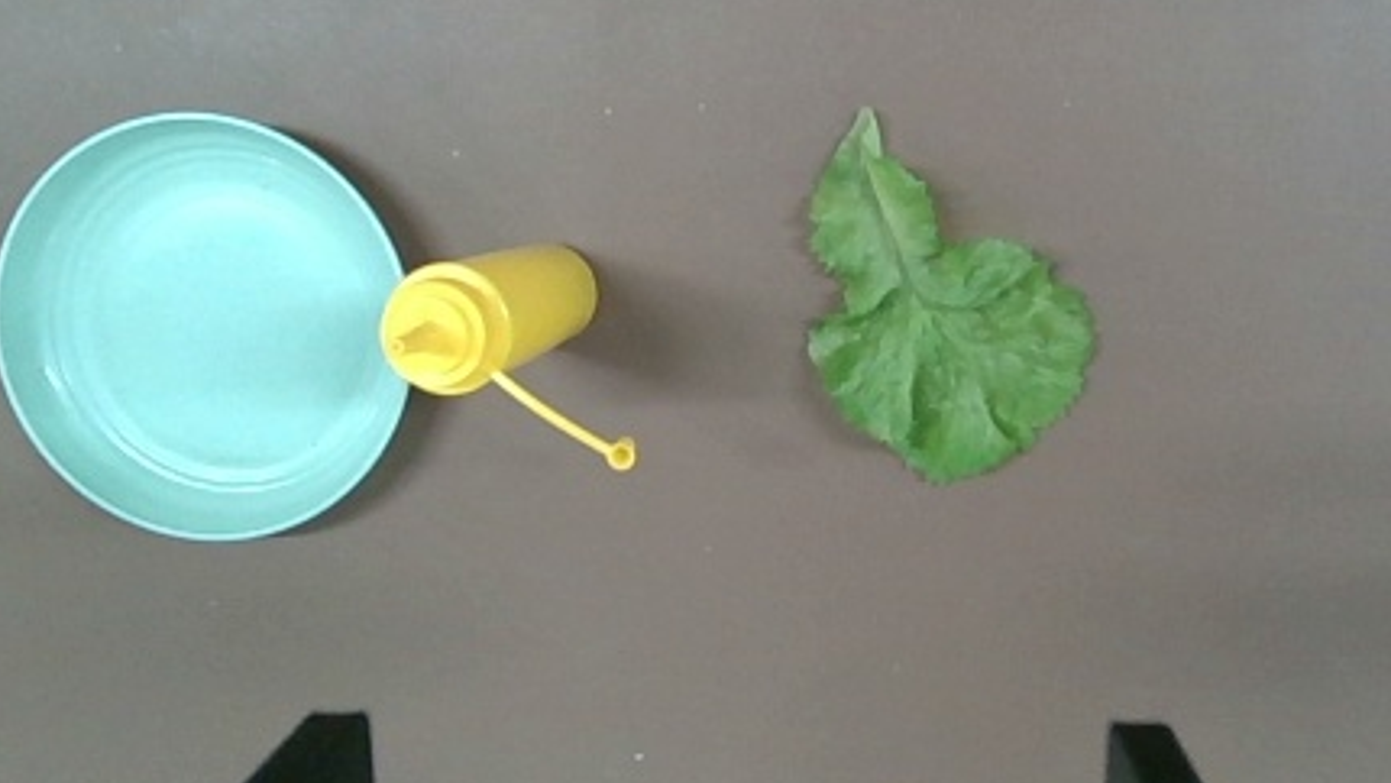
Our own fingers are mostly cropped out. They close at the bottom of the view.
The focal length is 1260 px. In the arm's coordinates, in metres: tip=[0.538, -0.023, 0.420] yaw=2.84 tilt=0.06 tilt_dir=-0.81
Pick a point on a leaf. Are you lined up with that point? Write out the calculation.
Leaf: pixel (959, 351)
Spot straight below the gripper: (848, 346)
Offset right in the picture ~ 0.051 m
Offset up in the picture ~ -0.003 m
Picture right, in the arm's axes = (cos(yaw), sin(yaw)) = (cos(2.84), sin(2.84)) = (-0.955, 0.297)
Picture up, in the arm's axes = (-sin(yaw), cos(yaw)) = (-0.297, -0.955)
Move = offset right * picture right + offset up * picture up = 0.051 * (-0.955, 0.297) + (-0.003) * (-0.297, -0.955) = (-0.048, 0.018) m
Target = tip + move = (0.538, -0.023) + (-0.048, 0.018) = (0.490, -0.005) m
Length of the move = sqrt((-0.048)**2 + 0.018**2) = 0.051 m
Lined up (within 0.02 m)? 0.051 >= 0.02, so no
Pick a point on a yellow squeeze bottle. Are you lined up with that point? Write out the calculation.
Yellow squeeze bottle: pixel (460, 321)
Spot straight below the gripper: (848, 346)
Offset right in the picture ~ -0.129 m
Offset up in the picture ~ 0.028 m
Picture right, in the arm's axes = (cos(yaw), sin(yaw)) = (cos(2.84), sin(2.84)) = (-0.955, 0.297)
Picture up, in the arm's axes = (-sin(yaw), cos(yaw)) = (-0.297, -0.955)
Move = offset right * picture right + offset up * picture up = -0.129 * (-0.955, 0.297) + 0.028 * (-0.297, -0.955) = (0.115, -0.065) m
Target = tip + move = (0.538, -0.023) + (0.115, -0.065) = (0.653, -0.088) m
Length of the move = sqrt(0.115**2 + (-0.065)**2) = 0.132 m
Lined up (within 0.02 m)? 0.132 >= 0.02, so no
